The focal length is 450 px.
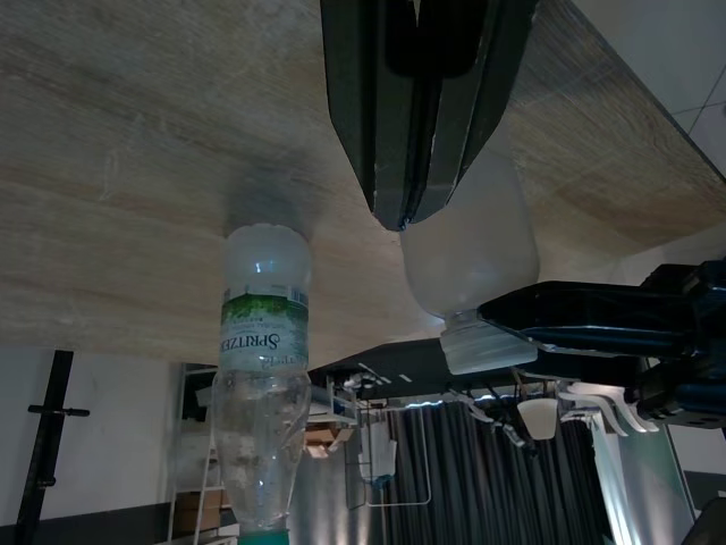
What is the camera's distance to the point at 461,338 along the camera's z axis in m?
0.193

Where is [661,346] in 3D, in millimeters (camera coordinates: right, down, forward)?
(109, 27, 163)

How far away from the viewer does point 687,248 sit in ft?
1.206

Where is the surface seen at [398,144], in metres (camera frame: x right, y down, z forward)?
(0.006, -0.022, 0.076)

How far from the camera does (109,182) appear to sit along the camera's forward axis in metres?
0.251

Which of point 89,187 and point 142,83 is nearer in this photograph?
point 142,83

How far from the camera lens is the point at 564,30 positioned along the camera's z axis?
174mm

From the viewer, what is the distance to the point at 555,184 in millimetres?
274

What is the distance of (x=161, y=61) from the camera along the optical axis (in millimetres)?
178

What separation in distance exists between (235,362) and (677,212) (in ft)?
1.049

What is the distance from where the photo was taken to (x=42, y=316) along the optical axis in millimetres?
459

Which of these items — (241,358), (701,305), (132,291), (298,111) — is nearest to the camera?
(701,305)

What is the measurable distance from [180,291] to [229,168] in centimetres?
20.4

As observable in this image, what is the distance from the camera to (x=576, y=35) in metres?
0.177

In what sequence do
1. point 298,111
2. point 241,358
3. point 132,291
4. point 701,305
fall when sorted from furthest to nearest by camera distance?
point 132,291 → point 241,358 → point 298,111 → point 701,305

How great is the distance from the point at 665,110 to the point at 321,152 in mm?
174

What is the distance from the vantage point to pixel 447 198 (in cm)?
9.2

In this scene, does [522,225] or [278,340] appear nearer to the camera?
[522,225]

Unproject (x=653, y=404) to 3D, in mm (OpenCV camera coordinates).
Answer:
(118, 54, 182)

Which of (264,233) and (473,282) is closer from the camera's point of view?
(473,282)

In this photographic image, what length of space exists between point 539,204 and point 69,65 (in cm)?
26.4

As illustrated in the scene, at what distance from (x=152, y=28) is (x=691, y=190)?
31.6cm

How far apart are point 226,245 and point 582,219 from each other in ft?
0.836
